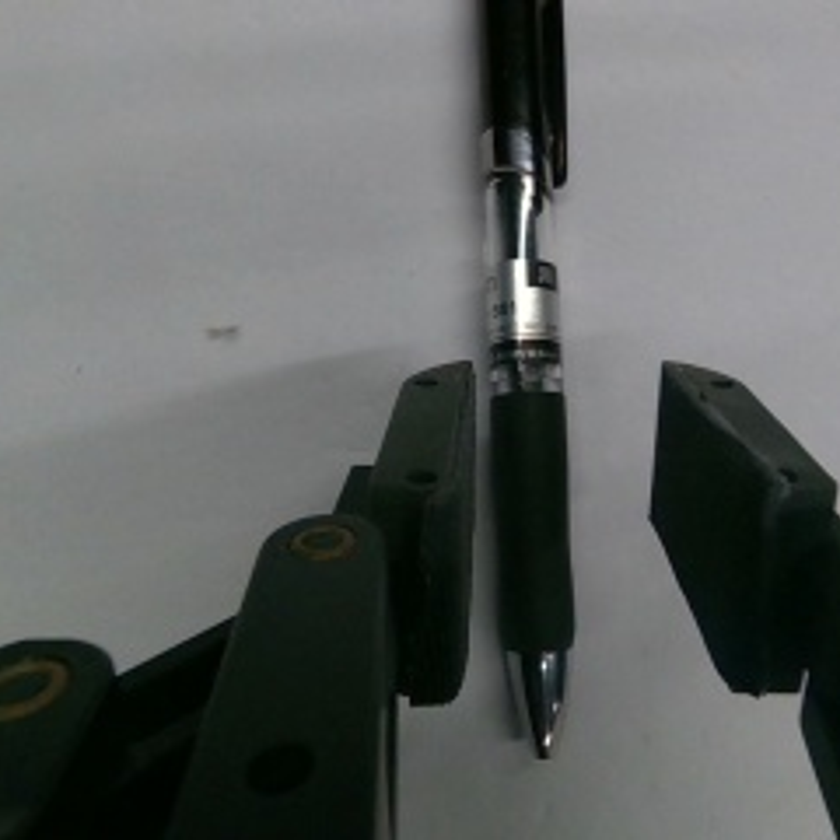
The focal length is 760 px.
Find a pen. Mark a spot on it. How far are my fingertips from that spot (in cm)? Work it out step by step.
Where the fingertips would meet: pixel (582, 433), depth ≈ 11.2 cm
Pen: pixel (523, 43), depth ≈ 12.5 cm
Forward = object depth − fingertip depth = 12.5 − 11.2 = 1.3 cm
Right of the fingertips ≈ -0.8 cm
Down from the fingertips ≈ -6.4 cm
Total distance = √(forward² + right² + down²) = √(1.3² + (-0.8)² + (-6.4)²) = 6.6 cm
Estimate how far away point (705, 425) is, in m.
0.088
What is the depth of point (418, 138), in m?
0.128
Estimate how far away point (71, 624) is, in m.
0.105
